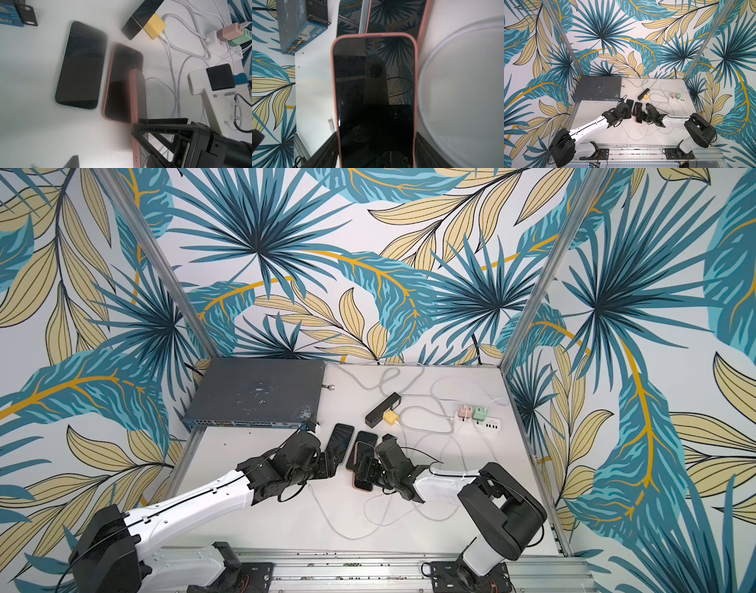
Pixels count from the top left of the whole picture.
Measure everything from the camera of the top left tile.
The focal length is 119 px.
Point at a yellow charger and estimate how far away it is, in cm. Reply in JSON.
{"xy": [155, 26], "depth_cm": 27.4}
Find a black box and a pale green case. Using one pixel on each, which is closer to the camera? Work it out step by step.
Black box: at (145, 11), depth ≈ 23.6 cm
Pale green case: at (81, 64), depth ≈ 20.9 cm
Comparison: 20.9 < 23.6
Closer to the camera: pale green case
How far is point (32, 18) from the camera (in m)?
0.183
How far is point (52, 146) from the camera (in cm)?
18.0
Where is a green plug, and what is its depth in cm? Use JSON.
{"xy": [240, 39], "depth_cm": 36.3}
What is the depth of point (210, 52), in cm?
37.7
